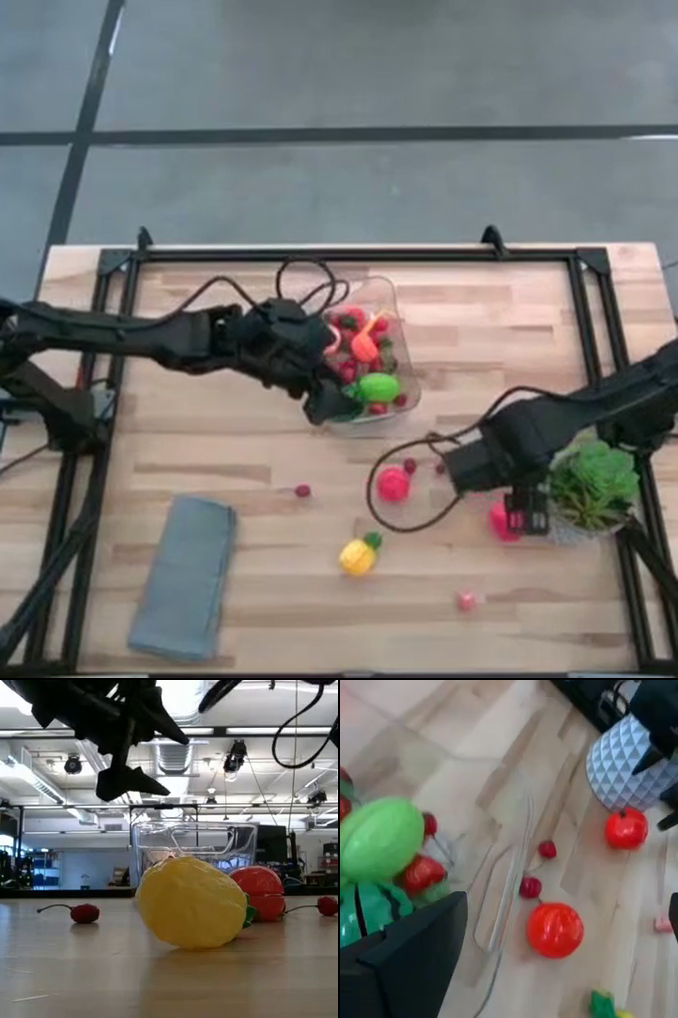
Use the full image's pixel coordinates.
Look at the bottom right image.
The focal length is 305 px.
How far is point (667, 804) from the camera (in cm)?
57.0
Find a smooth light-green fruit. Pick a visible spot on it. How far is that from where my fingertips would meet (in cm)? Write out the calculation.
Where the fingertips would meet: pixel (570, 905), depth ≈ 11.0 cm
Smooth light-green fruit: pixel (378, 837), depth ≈ 20.2 cm
Forward = object depth - fingertip depth = 20.2 - 11.0 = 9.2 cm
Right of the fingertips ≈ -12.0 cm
Down from the fingertips ≈ -2.9 cm
Distance = √(forward² + right² + down²) = √(9.2² + (-12.0)² + (-2.9)²) = 15.4 cm
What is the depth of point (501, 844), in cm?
31.5
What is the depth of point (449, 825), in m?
0.286
